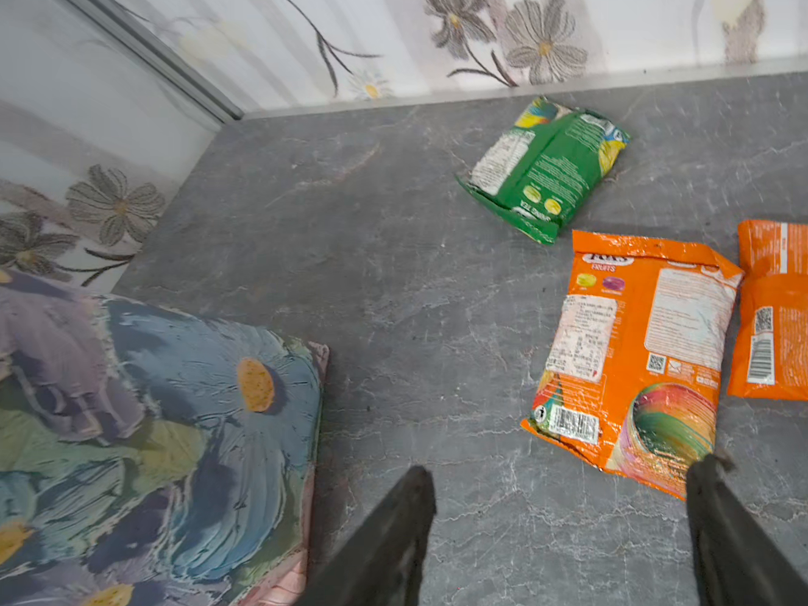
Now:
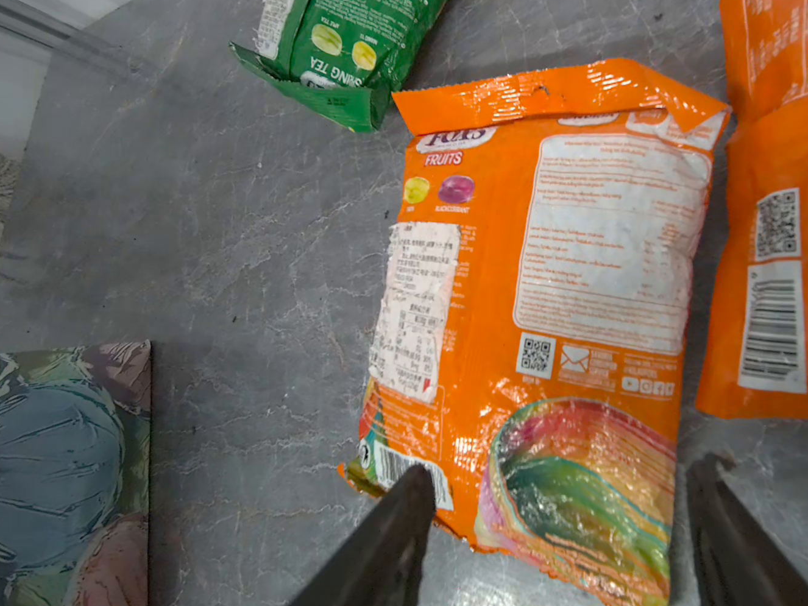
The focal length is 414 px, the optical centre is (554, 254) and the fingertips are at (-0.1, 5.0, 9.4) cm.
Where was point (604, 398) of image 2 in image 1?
[688, 385]
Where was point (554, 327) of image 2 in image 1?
[665, 351]
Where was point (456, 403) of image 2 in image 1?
[612, 382]
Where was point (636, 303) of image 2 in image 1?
[703, 345]
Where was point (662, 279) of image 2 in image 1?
[714, 337]
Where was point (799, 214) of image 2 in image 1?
[772, 316]
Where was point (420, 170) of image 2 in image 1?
[588, 270]
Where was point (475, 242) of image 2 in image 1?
[624, 309]
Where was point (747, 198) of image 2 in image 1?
[751, 308]
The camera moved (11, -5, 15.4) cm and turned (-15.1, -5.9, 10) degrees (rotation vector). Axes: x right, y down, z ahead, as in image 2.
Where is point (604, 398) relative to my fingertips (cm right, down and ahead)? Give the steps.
Same point in image 1: (688, 385)
Lens distortion: small
Without the rotation = (688, 385) rotated by (15.1, 5.9, -10) degrees = (742, 247)
Disparity in y = 247 - 398 = -151 px
Pixels from centre = 247 - 254 = -7 px
Depth = (focal length × move down - pixels from centre × move ahead) / disparity = (414 × (-5) - (-7) × 15.4) / (-151) = (-2070 - (-107.8)) / (-151) = -1962.2 / (-151) = 13.0 cm
Right of the camera ≈ 1.6 cm
Down from the camera ≈ 4.3 cm
Offset = (right, down, depth) - fingertips = (1.6, 4.3, 13.0) - (-0.1, 5.0, 9.4) = (1.7, -0.7, 3.6) cm
Would the fingertips close on that exact spot? no
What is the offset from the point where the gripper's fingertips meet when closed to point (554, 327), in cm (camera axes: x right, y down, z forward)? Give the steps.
Same point in image 1: (665, 351)
Lens distortion: small
Without the rotation = (665, 351) rotated by (15.1, 5.9, -10) degrees = (715, 217)
Disparity in x = 715 - 554 = 161 px
Pixels from centre = 715 - 554 = 161 px
Depth = (focal length × move right - pixels from centre × move ahead) / disparity = (414 × 11 - 161 × 15.4) / 161 = (4554 - 2479.4) / 161 = 2074.6 / 161 = 12.9 cm
Right of the camera ≈ 0.0 cm
Down from the camera ≈ 2.1 cm
Offset = (right, down, depth) - fingertips = (0.0, 2.1, 12.9) - (-0.1, 5.0, 9.4) = (0.1, -2.9, 3.5) cm
Would the fingertips close on that exact spot? no
